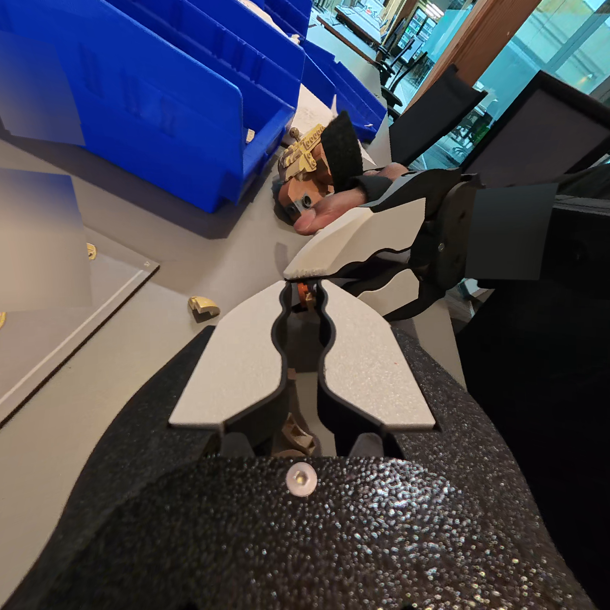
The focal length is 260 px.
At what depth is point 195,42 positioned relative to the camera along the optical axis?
0.284m

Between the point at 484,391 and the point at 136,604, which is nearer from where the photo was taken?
the point at 136,604

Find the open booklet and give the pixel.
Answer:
(49,313)

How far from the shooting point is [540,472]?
192mm

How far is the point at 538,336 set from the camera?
241 mm

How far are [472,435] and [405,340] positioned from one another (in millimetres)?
34

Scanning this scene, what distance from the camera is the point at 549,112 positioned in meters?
0.595

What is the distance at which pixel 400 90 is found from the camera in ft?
12.065

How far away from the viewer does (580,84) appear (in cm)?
313.0

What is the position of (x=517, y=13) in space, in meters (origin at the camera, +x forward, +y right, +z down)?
(1.026, 0.850, -1.167)

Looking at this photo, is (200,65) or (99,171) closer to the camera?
(200,65)

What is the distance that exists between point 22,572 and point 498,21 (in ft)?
5.935

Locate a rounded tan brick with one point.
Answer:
(202, 307)

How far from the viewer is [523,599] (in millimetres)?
37

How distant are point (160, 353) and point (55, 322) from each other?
0.169 feet

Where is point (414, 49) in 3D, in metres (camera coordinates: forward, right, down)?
(3.972, 1.704, -3.967)

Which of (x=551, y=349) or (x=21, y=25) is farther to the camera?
(x=551, y=349)

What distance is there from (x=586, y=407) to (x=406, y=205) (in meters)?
0.201

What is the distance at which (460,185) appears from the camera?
152 mm
